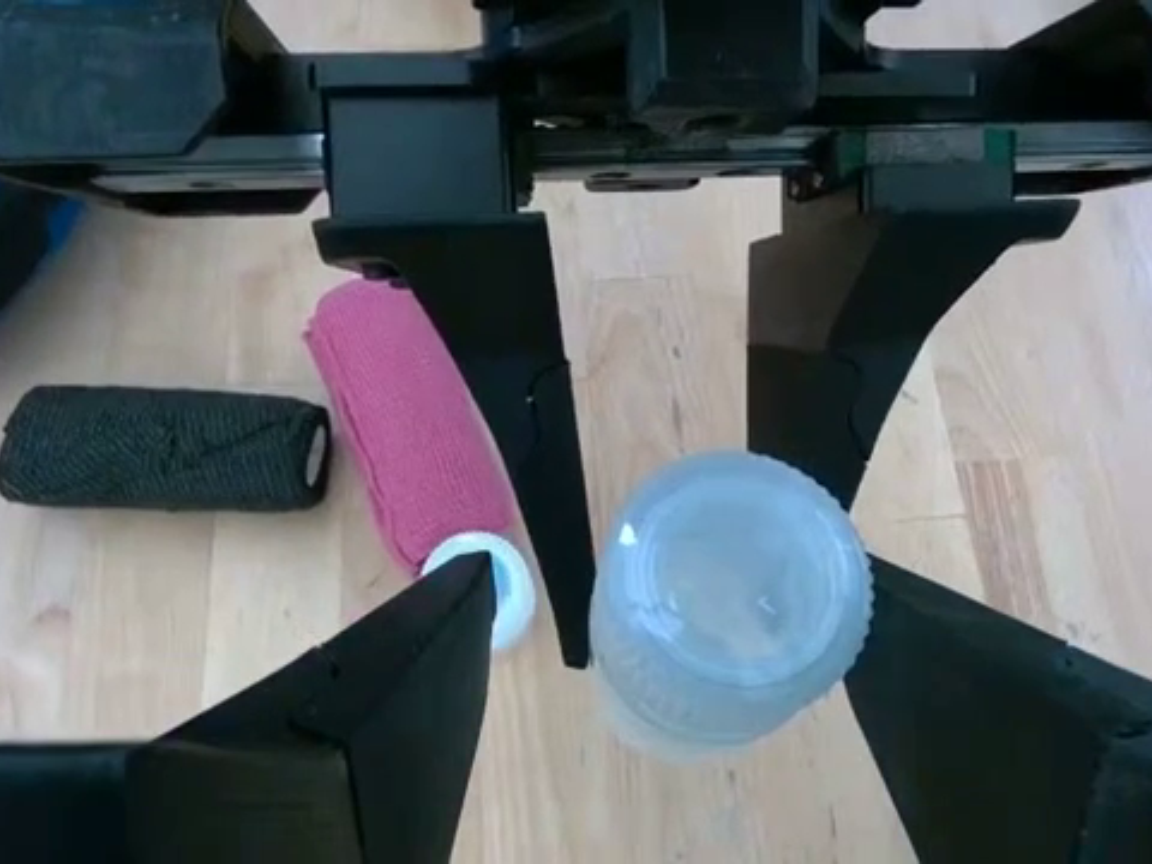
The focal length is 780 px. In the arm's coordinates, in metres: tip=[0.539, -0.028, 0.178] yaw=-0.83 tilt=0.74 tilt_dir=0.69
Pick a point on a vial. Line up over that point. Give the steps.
Vial: pixel (730, 598)
Spot straight below the gripper: (664, 574)
Gap right in the image ≈ 0.004 m
Gap up in the image ≈ -0.008 m
Image right, in the arm's axes = (cos(yaw), sin(yaw)) = (cos(-0.83), sin(-0.83)) = (0.675, -0.738)
Image up, in the arm's axes = (-sin(yaw), cos(yaw)) = (0.738, 0.675)
Move = gap right × image right + gap up × image up = 0.004 × (0.675, -0.738) + (-0.008) × (0.738, 0.675) = (-0.003, -0.008) m
New position = tip + move = (0.539, -0.028) + (-0.003, -0.008) = (0.536, -0.036) m
Distance to move = √((-0.003)² + (-0.008)²) = 0.009 m
Lined up to begin with (within 0.02 m)? 0.009 < 0.02, so yes
